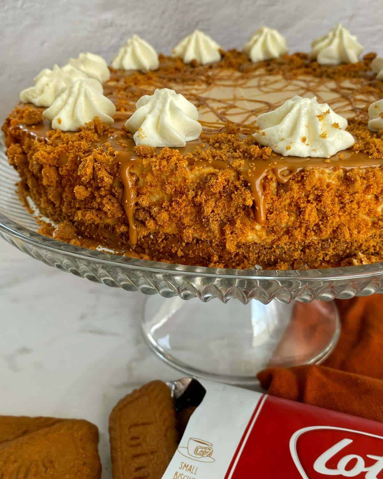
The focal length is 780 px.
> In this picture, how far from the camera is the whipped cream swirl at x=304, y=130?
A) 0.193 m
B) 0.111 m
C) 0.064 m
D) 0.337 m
D
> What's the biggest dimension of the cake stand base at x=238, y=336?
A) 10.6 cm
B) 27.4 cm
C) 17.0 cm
A
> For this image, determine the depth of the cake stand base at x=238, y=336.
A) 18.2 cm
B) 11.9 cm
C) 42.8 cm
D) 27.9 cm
C
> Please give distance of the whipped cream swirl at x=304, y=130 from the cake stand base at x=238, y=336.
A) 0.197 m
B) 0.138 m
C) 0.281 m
B
